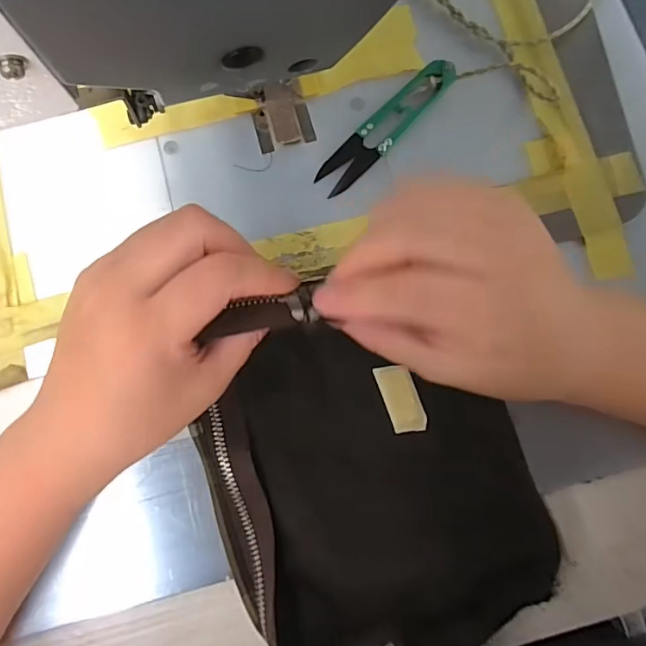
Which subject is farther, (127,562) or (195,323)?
(127,562)

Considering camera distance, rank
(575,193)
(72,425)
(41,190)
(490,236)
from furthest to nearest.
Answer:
1. (575,193)
2. (41,190)
3. (72,425)
4. (490,236)

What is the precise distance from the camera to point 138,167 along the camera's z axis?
0.277m

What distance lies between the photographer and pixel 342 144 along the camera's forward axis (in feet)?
0.940

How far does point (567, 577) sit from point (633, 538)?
43 millimetres

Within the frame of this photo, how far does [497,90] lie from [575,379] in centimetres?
17.6

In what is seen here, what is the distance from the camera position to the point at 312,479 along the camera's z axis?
0.278 metres

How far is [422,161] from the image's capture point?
0.958 feet

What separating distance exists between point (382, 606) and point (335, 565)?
0.103 ft

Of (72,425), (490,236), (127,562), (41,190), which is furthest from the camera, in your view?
(127,562)

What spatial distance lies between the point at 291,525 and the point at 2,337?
0.182 meters

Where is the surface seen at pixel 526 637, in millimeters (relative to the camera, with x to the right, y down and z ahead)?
(100, 155, 305)

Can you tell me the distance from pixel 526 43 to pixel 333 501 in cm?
28.8

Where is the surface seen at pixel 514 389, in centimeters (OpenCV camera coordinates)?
(7.2, 2.2, 21.3)

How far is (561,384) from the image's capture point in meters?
0.214

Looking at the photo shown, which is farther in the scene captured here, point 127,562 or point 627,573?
point 127,562

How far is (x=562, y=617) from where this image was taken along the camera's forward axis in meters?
0.307

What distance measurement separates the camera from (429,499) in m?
0.286

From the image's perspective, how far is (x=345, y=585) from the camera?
28.2cm

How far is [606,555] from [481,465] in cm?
8.8

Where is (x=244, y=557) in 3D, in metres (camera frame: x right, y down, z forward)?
(-0.043, 0.115, 0.278)

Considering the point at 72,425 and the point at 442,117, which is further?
the point at 442,117

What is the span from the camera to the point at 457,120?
292 mm
